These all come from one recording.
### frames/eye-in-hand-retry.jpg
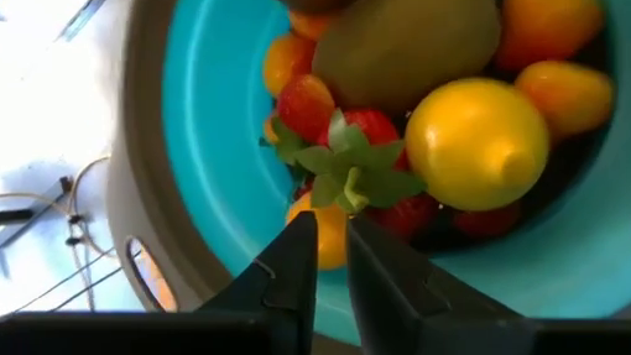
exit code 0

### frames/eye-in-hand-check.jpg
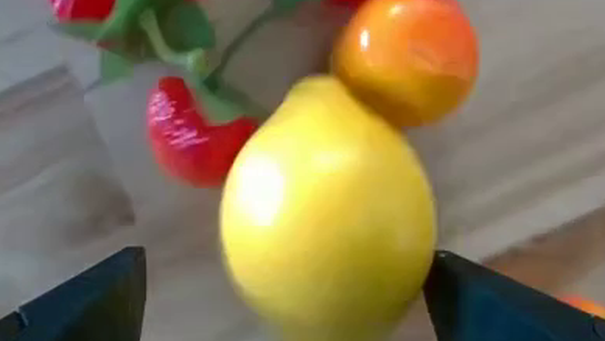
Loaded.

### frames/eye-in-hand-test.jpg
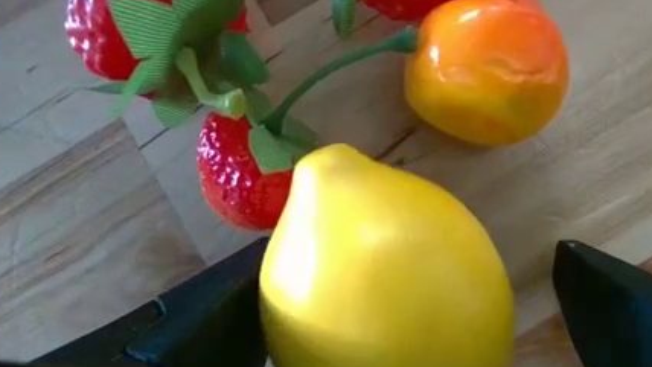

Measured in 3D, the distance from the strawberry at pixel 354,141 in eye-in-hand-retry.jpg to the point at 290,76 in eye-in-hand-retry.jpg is 0.061 m.
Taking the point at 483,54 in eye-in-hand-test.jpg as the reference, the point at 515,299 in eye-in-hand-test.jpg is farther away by 0.026 m.
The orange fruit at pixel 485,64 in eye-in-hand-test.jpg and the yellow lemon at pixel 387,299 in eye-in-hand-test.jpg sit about 0.042 m from each other.
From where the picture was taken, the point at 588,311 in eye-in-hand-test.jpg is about 0.084 m away.
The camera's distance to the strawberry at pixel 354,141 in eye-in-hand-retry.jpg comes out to 0.128 m.
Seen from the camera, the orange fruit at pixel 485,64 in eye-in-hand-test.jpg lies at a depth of 0.081 m.
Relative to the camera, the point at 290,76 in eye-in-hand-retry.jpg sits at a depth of 0.174 m.
